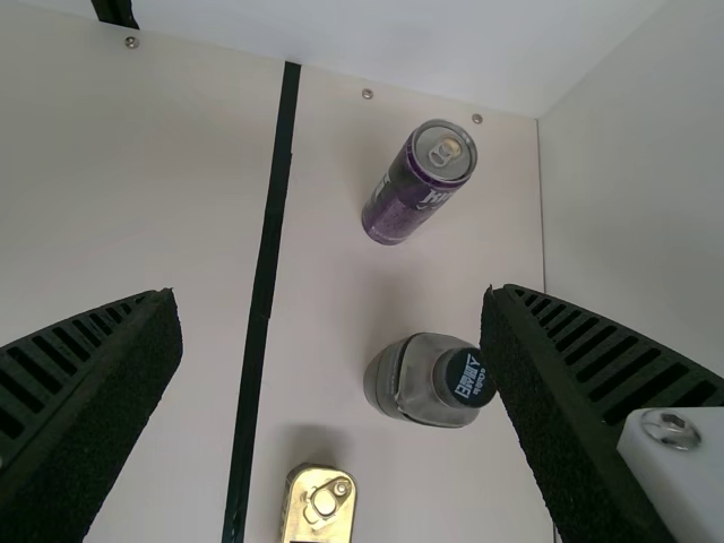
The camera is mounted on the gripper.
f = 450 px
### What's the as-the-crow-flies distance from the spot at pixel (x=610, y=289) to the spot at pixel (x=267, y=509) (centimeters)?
Approx. 37.3cm.

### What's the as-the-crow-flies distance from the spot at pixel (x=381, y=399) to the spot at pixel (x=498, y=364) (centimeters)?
Approx. 28.1cm.

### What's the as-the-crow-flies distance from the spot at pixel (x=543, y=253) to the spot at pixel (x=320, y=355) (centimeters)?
Approx. 28.7cm.

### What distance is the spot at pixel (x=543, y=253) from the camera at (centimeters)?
Approx. 52.0cm.

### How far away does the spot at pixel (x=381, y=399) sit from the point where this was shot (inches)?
Approx. 14.5in.

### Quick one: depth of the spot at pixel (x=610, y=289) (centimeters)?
Approx. 42.1cm.

